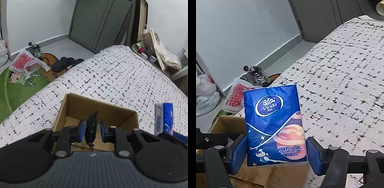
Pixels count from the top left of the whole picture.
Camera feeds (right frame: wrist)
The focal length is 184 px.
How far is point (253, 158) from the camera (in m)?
0.129
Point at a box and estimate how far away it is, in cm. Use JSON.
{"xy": [227, 127], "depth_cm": 33.3}
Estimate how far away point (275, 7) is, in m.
1.472
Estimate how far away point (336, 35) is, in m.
0.564
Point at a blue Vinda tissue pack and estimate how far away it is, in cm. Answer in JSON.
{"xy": [274, 127], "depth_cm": 13.7}
